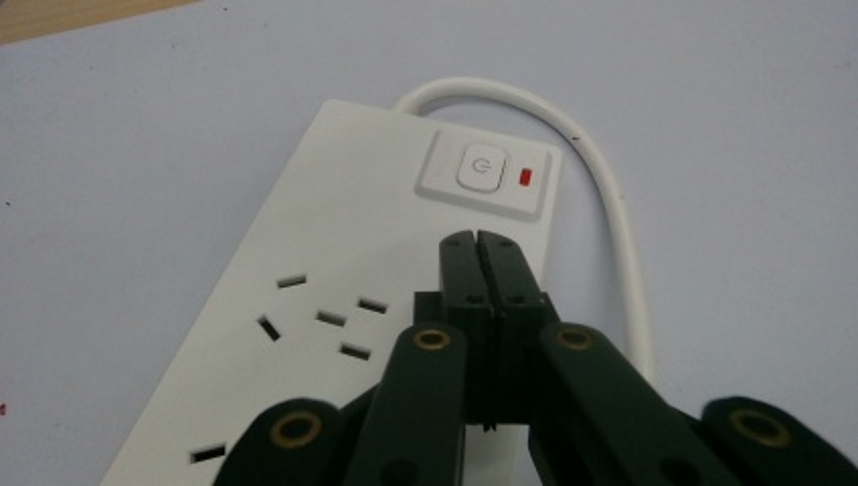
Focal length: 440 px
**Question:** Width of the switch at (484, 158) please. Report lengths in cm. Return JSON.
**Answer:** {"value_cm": 1.3}

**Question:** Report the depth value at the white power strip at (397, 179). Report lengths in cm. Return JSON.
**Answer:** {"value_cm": 13.8}

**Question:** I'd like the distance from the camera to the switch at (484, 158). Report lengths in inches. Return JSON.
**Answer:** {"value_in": 5.5}

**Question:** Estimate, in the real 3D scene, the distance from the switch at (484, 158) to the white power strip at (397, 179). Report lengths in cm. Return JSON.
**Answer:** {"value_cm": 2.8}

